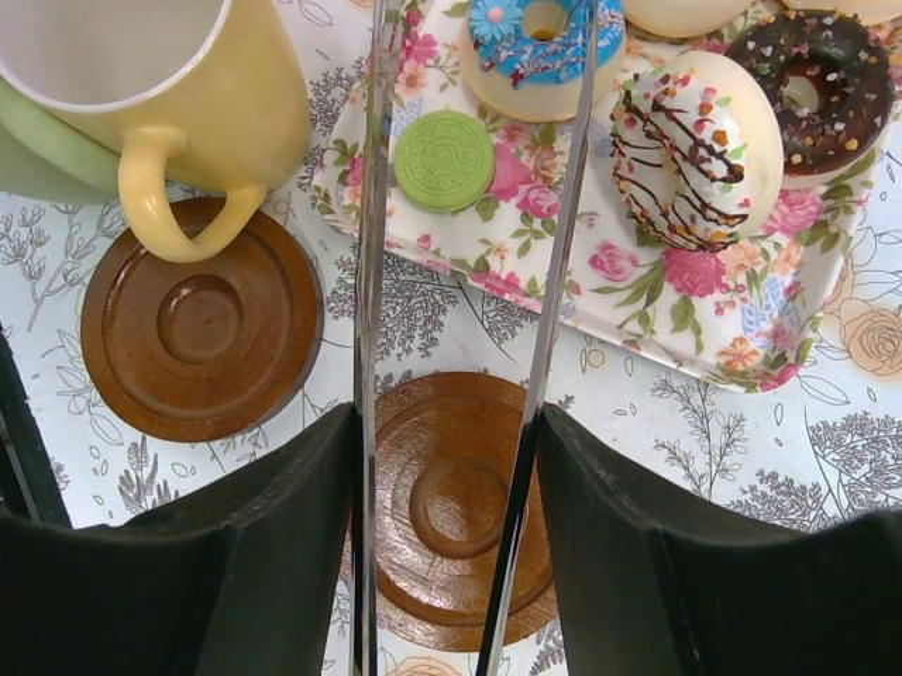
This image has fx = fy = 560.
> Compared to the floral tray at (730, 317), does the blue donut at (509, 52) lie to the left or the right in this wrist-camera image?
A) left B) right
A
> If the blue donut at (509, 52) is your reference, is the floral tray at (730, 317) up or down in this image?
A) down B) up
A
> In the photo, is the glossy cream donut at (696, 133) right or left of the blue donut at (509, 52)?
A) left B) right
B
